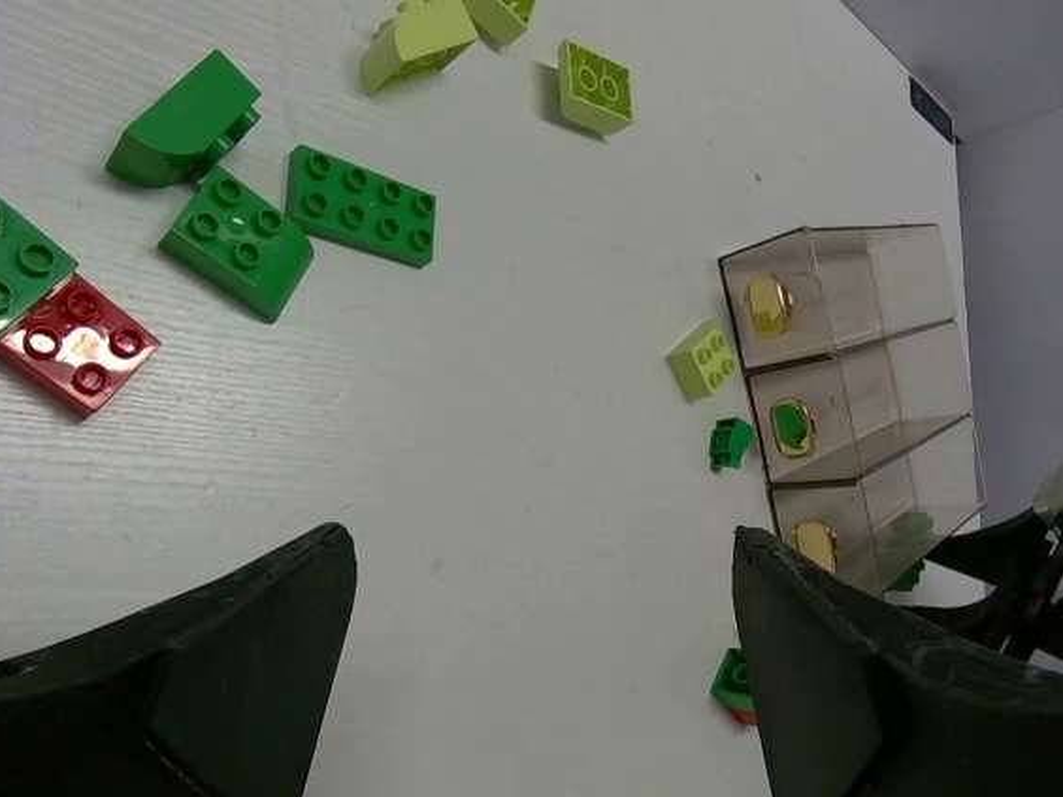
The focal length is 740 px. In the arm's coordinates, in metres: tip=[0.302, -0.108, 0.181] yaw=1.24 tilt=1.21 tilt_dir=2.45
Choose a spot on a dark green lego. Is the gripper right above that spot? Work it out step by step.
Dark green lego: pixel (206, 113)
Where the gripper would land: (237, 563)
Gap right in the picture ≈ -0.036 m
Gap up in the picture ≈ 0.148 m
Picture right, in the arm's axes = (cos(yaw), sin(yaw)) = (cos(1.24), sin(1.24)) = (0.325, 0.946)
Picture up, in the arm's axes = (-sin(yaw), cos(yaw)) = (-0.946, 0.325)
Move = gap right × picture right + gap up × picture up = -0.036 × (0.325, 0.946) + 0.148 × (-0.946, 0.325) = (-0.152, 0.014) m
Goal = tip + move = (0.302, -0.108) + (-0.152, 0.014) = (0.150, -0.094) m
Distance to move = √((-0.152)² + 0.014²) = 0.153 m
Lined up (within 0.02 m)? 0.153 ≥ 0.02, so no
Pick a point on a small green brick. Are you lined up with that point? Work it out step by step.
Small green brick: pixel (594, 85)
Where the gripper would land: (237, 563)
Gap right in the picture ≈ 0.151 m
Gap up in the picture ≈ 0.256 m
Picture right, in the arm's axes = (cos(yaw), sin(yaw)) = (cos(1.24), sin(1.24)) = (0.325, 0.946)
Picture up, in the arm's axes = (-sin(yaw), cos(yaw)) = (-0.946, 0.325)
Move = gap right × picture right + gap up × picture up = 0.151 × (0.325, 0.946) + 0.256 × (-0.946, 0.325) = (-0.193, 0.226) m
Goal = tip + move = (0.302, -0.108) + (-0.193, 0.226) = (0.109, 0.118) m
Distance to move = √((-0.193)² + 0.226²) = 0.297 m
Lined up (within 0.02 m)? 0.297 ≥ 0.02, so no
